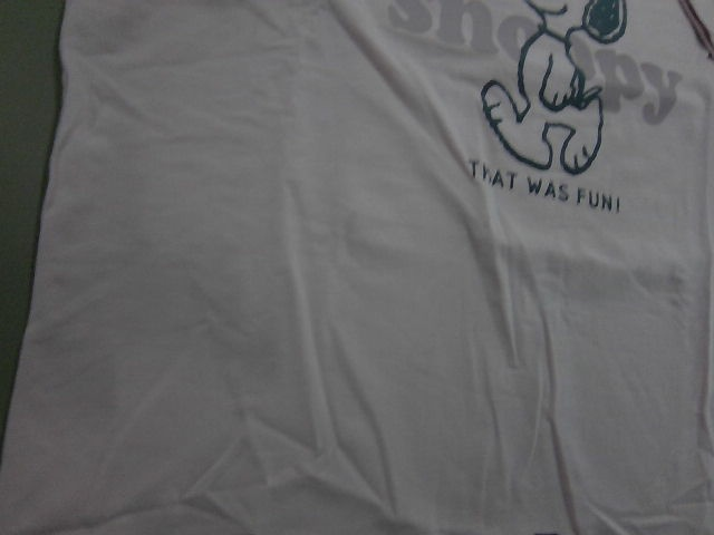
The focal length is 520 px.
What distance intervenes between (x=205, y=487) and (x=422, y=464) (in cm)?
10.5

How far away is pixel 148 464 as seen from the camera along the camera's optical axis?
0.720 ft

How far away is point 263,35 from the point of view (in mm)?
251

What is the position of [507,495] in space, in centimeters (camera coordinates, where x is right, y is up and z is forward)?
(8.0, -12.0, 27.6)

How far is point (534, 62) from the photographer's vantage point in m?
0.307

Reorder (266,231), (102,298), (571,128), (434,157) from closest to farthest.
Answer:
(102,298), (266,231), (434,157), (571,128)

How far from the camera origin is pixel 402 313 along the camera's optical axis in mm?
265

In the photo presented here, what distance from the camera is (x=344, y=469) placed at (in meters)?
0.247

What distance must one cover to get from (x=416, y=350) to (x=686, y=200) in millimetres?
219

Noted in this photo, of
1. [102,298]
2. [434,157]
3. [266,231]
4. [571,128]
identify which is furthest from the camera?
[571,128]

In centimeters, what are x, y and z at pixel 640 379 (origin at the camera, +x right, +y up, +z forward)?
(17.2, -6.6, 31.5)

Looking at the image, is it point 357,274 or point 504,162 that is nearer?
point 357,274

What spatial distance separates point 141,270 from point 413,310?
131 mm

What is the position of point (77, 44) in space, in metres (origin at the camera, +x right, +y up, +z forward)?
(-0.120, 0.098, 0.222)

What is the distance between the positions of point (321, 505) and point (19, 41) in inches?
9.53

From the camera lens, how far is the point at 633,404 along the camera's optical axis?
0.312 m

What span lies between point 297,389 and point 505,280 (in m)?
0.130

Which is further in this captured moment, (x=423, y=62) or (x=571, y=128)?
(x=571, y=128)

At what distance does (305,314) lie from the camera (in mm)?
247

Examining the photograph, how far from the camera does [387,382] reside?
0.259m

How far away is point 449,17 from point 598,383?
22.7cm

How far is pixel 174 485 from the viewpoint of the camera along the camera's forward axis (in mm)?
222

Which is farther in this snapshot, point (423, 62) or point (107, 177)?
point (423, 62)
